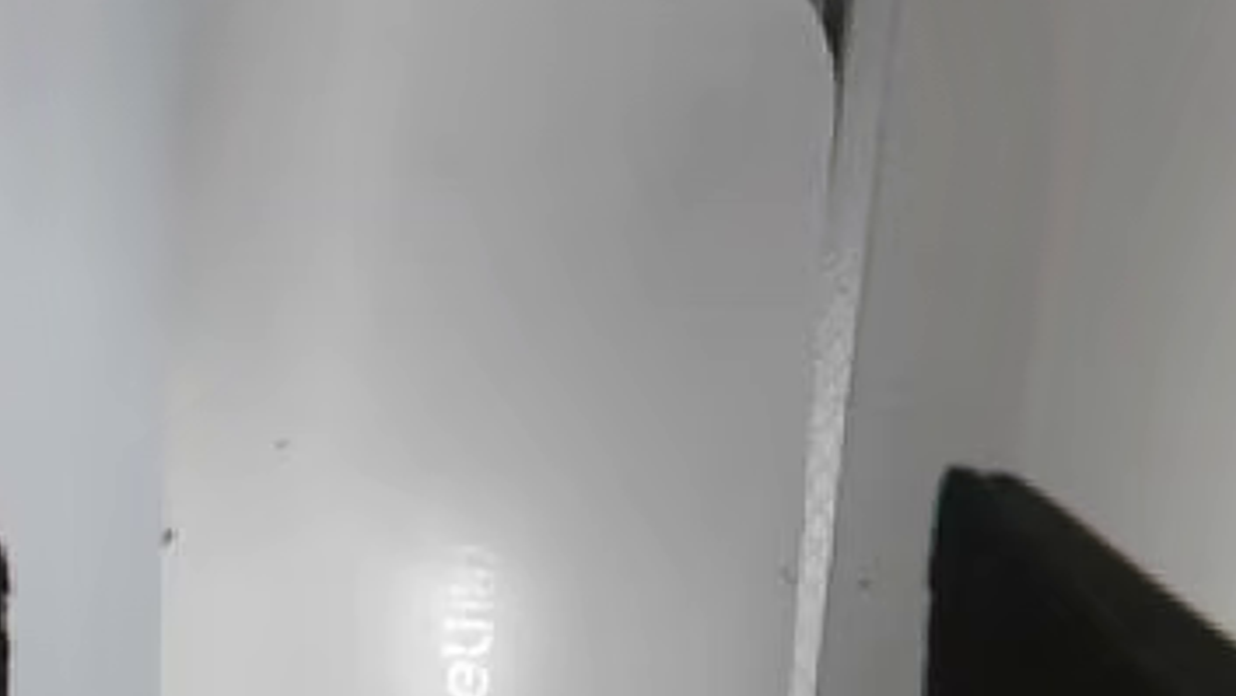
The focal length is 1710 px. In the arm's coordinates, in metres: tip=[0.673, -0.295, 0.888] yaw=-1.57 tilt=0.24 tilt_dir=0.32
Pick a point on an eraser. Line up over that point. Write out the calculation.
Eraser: pixel (484, 166)
Spot straight below the gripper: (488, 377)
Gap right in the picture ≈ 0.000 m
Gap up in the picture ≈ 0.022 m
Picture right, in the arm's axes = (cos(yaw), sin(yaw)) = (cos(-1.57), sin(-1.57)) = (0.001, -1.000)
Picture up, in the arm's axes = (-sin(yaw), cos(yaw)) = (1.000, 0.001)
Move = gap right × picture right + gap up × picture up = 0.000 × (0.001, -1.000) + 0.022 × (1.000, 0.001) = (0.022, 0.000) m
Goal = tip + move = (0.673, -0.295) + (0.022, 0.000) = (0.695, -0.295) m
Distance to move = √(0.022² + 0.000²) = 0.022 m
Lined up before the move (within 0.02 m)? 0.022 ≥ 0.02, so no
